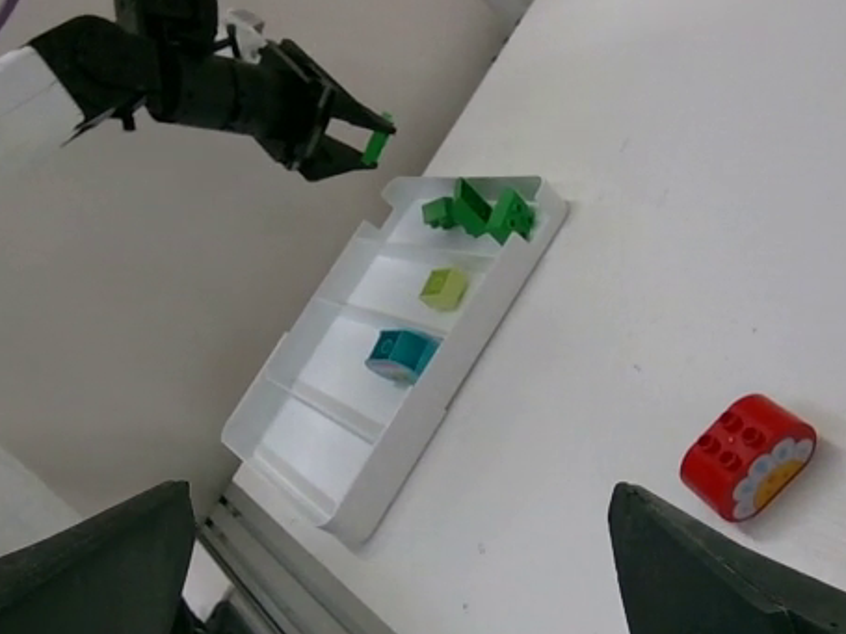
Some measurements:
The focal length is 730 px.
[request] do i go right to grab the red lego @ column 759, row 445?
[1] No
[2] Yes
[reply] [2]
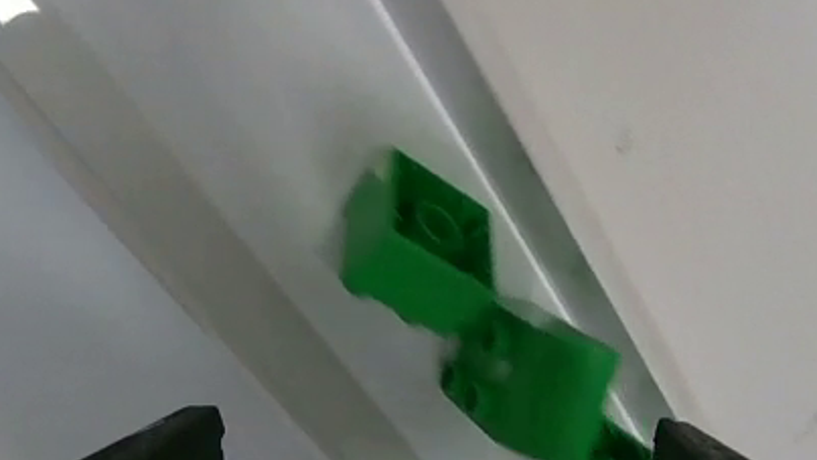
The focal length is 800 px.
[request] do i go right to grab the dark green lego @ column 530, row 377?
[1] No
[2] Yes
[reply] [2]
